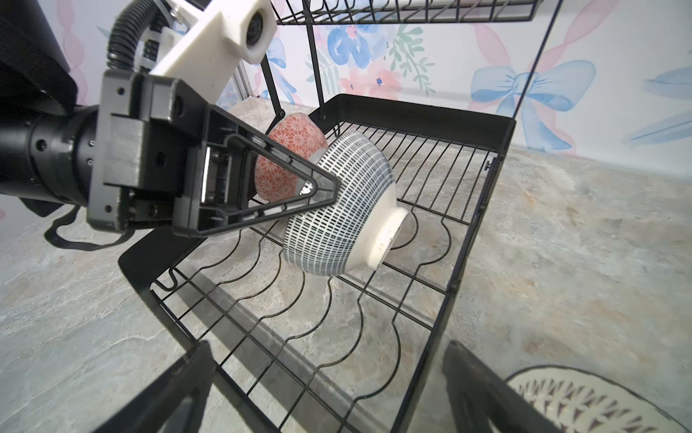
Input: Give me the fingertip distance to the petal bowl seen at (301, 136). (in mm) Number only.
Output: 235
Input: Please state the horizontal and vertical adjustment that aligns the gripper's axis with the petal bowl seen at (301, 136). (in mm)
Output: left by 36, then up by 40
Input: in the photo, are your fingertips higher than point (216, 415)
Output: yes
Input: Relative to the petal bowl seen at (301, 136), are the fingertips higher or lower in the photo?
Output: lower
